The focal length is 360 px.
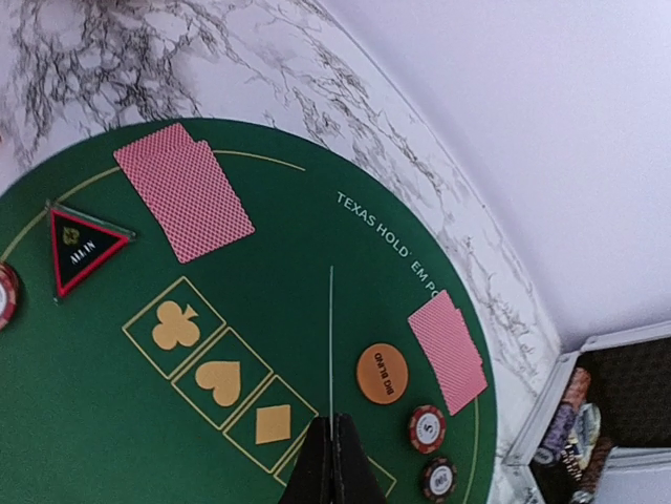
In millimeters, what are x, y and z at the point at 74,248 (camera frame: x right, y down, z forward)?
(-161, -1, 193)

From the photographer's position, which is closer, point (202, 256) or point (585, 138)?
point (202, 256)

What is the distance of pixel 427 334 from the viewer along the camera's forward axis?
311mm

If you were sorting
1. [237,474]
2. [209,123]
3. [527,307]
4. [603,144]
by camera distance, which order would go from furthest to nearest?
[527,307] → [603,144] → [209,123] → [237,474]

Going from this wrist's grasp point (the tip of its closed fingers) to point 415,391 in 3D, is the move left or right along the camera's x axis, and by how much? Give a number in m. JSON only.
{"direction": "right", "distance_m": 0.074}

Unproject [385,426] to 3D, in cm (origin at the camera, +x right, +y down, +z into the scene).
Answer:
(4.6, 13.8, 25.7)

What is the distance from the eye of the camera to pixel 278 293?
25.8cm

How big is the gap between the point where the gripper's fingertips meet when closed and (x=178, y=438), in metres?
0.146

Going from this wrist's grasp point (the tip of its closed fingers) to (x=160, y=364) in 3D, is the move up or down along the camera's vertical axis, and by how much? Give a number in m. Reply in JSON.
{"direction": "down", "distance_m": 0.020}

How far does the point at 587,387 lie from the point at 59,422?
0.548 meters

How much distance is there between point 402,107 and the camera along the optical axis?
436 mm

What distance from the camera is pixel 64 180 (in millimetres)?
206

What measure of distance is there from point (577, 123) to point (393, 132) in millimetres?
219

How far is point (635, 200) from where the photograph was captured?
303 mm

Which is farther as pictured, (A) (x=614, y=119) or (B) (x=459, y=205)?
(B) (x=459, y=205)

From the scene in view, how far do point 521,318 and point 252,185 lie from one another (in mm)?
354

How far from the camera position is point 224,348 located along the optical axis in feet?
0.737

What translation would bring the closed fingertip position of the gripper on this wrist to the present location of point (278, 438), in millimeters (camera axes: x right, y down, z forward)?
(-33, 74, 123)

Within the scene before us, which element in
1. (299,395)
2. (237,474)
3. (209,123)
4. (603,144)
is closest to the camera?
(237,474)

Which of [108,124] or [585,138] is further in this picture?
[585,138]

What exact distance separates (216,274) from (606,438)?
0.558 metres

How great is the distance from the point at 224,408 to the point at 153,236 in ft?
0.405

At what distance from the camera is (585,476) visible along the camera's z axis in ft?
1.075

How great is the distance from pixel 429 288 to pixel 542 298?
0.239 meters

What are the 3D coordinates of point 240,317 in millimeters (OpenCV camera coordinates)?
(-58, 46, 238)

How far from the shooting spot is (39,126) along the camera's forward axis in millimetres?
208

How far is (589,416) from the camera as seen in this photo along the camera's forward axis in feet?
1.192
